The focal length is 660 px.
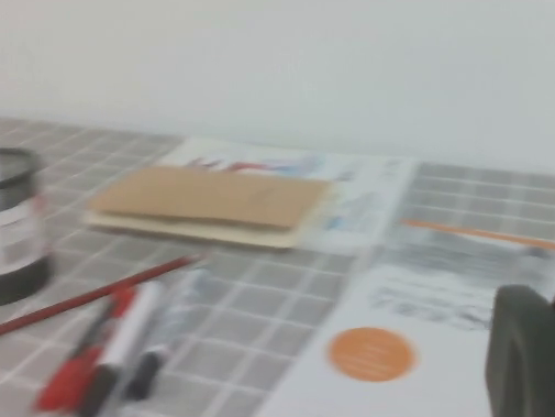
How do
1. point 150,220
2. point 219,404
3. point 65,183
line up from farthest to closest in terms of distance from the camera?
1. point 65,183
2. point 150,220
3. point 219,404

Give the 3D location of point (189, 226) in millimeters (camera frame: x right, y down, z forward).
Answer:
(-83, 17, 628)

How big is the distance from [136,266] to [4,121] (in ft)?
1.851

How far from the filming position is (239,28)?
836mm

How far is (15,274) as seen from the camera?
0.527m

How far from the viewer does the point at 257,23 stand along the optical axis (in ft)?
2.700

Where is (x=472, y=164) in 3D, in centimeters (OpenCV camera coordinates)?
(22.9, -5.2, 78.0)

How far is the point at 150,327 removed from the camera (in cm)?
48.5

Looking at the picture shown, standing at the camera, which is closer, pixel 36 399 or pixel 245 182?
pixel 36 399

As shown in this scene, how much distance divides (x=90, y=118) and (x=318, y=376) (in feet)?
2.406

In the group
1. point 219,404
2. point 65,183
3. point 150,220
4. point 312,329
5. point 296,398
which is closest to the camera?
point 296,398

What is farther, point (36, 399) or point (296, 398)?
point (36, 399)

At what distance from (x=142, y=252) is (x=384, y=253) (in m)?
0.225

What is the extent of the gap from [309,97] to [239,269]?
0.324m

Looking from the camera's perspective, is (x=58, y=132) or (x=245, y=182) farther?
(x=58, y=132)

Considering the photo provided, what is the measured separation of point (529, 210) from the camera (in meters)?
0.663

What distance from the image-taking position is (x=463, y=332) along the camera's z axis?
1.351 feet

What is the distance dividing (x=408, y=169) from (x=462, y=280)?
1.010 feet

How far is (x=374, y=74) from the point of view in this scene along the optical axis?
786 mm

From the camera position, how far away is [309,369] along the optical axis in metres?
0.379

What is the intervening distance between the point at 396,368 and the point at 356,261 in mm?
210

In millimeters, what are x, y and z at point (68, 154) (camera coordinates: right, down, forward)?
(-273, -70, 878)

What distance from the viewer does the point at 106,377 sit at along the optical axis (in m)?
0.427
